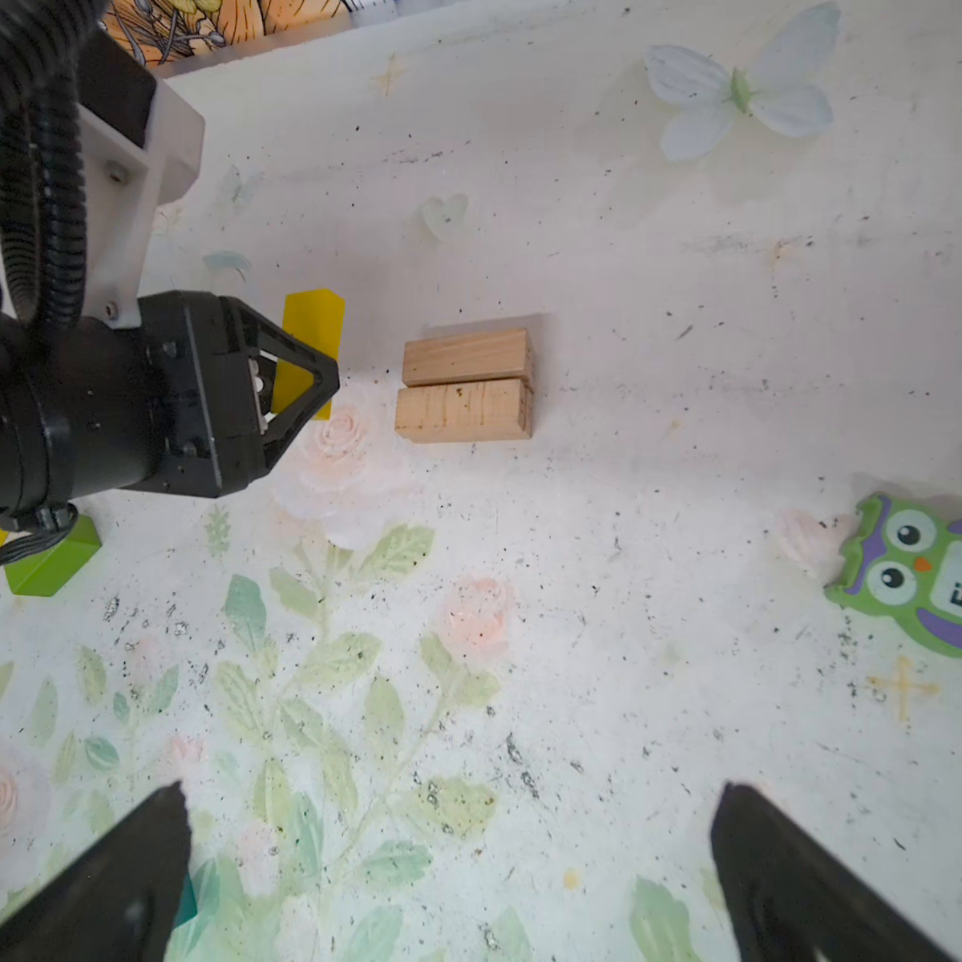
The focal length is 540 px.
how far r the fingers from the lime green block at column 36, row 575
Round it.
About 43 cm
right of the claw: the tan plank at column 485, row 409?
Yes
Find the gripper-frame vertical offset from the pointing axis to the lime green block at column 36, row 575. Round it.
Down by 13 cm
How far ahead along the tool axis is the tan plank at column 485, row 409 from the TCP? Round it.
About 23 cm
